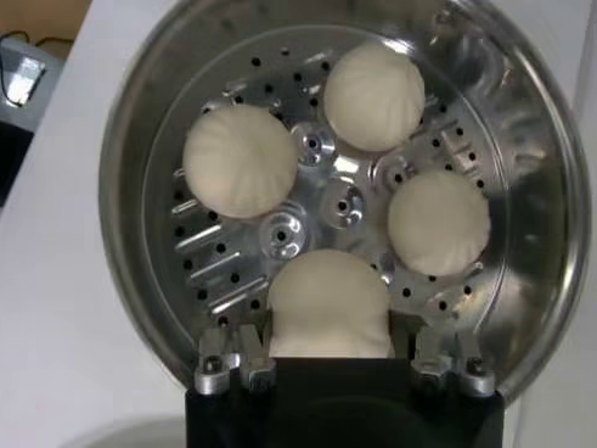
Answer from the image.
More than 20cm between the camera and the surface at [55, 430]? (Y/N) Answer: Y.
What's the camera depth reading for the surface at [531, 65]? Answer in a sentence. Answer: The picture puts the surface at [531, 65] at a depth of 25.7cm.
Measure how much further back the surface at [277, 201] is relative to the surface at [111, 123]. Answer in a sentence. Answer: Relative to the camera, the surface at [277, 201] is deeper than the surface at [111, 123] by 4.9cm.
